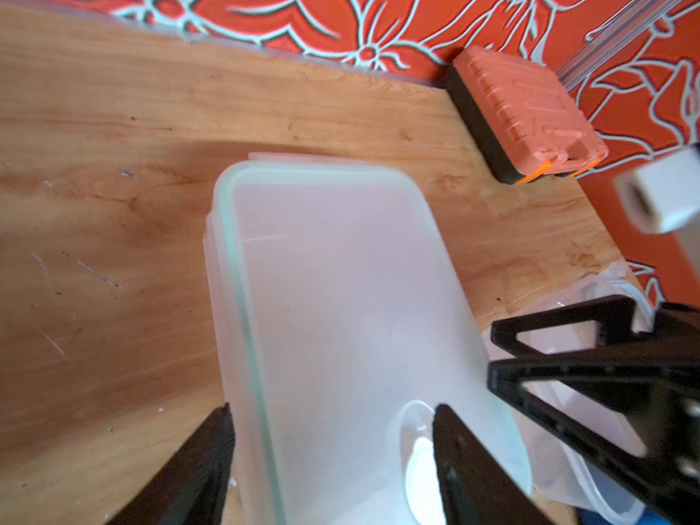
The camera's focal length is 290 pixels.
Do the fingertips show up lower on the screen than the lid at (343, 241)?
yes
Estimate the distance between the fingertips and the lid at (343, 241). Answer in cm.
11
